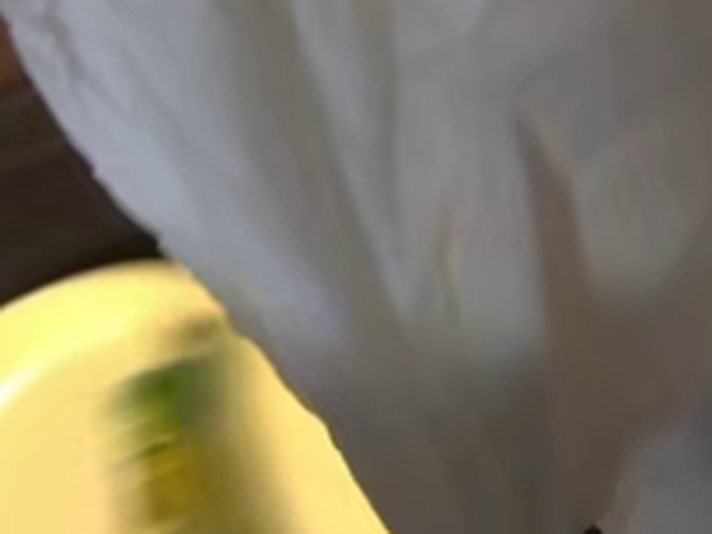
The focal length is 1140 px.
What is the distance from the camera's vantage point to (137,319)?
326 millimetres

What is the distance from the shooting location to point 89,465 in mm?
327

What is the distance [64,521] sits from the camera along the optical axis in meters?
0.326

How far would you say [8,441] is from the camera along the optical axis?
334 millimetres

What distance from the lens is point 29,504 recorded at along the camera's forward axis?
1.083 ft

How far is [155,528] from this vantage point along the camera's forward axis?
28.9 cm

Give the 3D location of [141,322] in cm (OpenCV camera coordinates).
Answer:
(-5.8, 1.5, 32.6)

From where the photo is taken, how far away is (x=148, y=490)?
29.0 centimetres

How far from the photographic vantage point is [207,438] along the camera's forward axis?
289 millimetres

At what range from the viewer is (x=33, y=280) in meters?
0.343
